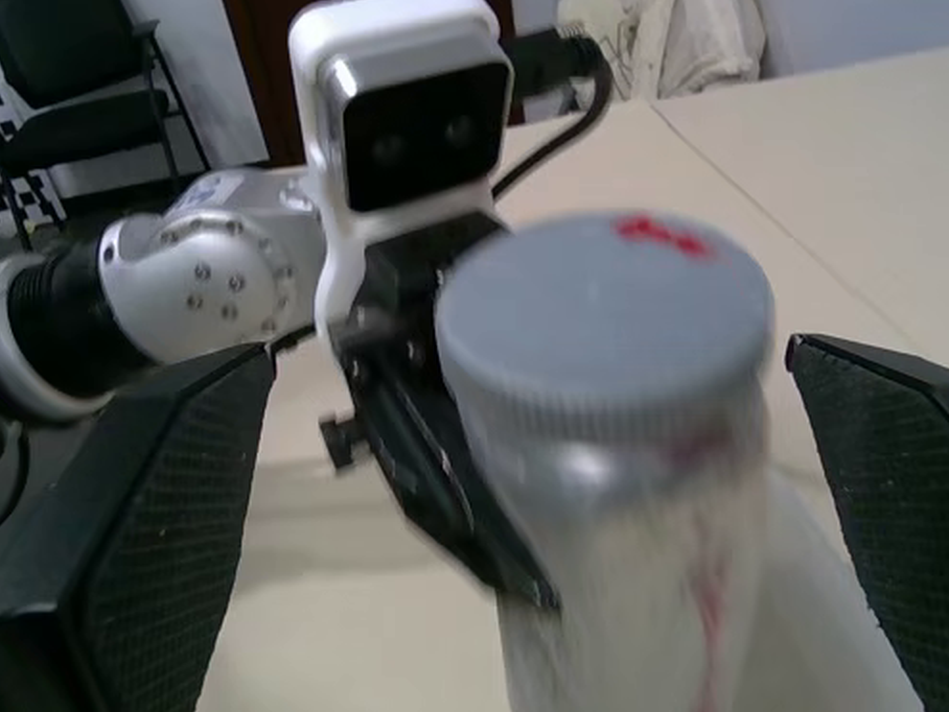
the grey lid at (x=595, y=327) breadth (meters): 0.050
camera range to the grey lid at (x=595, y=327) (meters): 0.113
